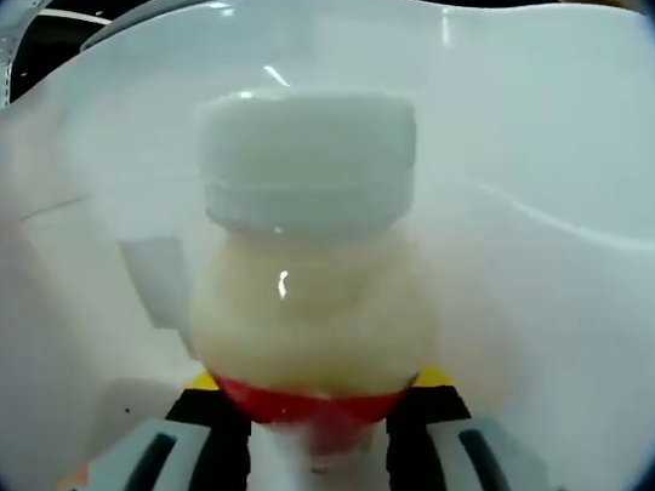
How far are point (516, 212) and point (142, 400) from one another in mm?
248

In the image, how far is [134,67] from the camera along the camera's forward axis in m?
0.06

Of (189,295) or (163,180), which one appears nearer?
(163,180)

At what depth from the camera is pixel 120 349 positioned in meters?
0.12

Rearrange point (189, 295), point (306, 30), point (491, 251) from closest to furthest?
point (306, 30), point (491, 251), point (189, 295)

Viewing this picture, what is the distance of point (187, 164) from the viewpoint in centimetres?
8.4

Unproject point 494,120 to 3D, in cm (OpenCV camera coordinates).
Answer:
(6.4, -4.7, 7.3)

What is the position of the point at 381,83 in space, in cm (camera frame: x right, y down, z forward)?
(2.0, -5.7, 7.5)

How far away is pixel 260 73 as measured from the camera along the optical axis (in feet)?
0.24

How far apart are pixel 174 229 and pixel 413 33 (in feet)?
0.41

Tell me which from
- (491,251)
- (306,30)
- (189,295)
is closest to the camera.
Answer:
(306,30)

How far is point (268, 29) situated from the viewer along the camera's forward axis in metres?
0.07

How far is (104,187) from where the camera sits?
0.261ft

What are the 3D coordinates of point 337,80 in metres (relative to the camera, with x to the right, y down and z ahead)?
(0.004, -0.057, 0.075)

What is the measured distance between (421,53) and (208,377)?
0.495 feet

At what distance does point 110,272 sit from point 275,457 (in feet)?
0.46

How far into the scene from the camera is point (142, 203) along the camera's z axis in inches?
3.43

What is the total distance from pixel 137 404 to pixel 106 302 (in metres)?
0.09

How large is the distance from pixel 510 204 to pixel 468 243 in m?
0.02

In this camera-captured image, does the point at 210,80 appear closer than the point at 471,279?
Yes

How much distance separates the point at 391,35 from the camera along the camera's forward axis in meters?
0.07

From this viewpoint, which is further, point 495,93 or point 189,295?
point 189,295

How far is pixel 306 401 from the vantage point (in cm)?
6.2
